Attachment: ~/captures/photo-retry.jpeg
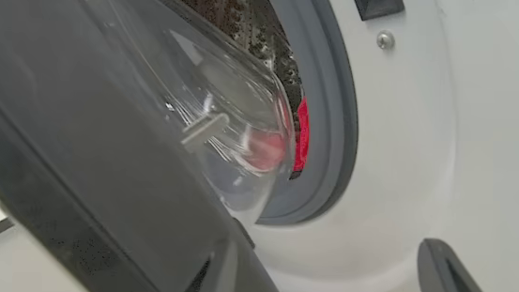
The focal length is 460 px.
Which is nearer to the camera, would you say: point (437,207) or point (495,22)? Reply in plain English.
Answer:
Pretty sure it's point (495,22).
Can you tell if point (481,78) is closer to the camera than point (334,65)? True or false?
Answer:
True
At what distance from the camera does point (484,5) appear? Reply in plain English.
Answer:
Its depth is about 166 mm.
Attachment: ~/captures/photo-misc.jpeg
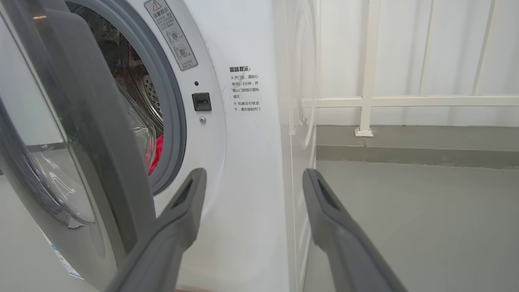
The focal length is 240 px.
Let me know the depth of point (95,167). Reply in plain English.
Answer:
151 mm or so.
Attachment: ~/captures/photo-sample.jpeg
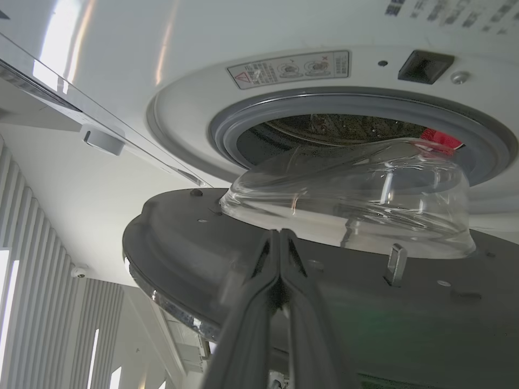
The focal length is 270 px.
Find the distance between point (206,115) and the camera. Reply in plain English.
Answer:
Close to 221 mm.
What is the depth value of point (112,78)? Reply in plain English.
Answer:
The depth is 165 mm.
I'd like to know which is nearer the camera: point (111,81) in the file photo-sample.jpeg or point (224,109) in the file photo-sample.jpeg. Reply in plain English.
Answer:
Pretty sure it's point (111,81) in the file photo-sample.jpeg.
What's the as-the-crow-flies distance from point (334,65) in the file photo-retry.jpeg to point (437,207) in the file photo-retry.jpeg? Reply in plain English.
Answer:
I'd say 99 mm.
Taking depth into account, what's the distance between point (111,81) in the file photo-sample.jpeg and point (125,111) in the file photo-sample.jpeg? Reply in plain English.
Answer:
Around 39 mm, point to point.
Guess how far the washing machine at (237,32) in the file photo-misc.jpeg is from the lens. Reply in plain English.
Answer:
Somewhere near 238 mm.
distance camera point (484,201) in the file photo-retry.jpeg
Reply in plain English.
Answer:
Somewhere near 217 mm.
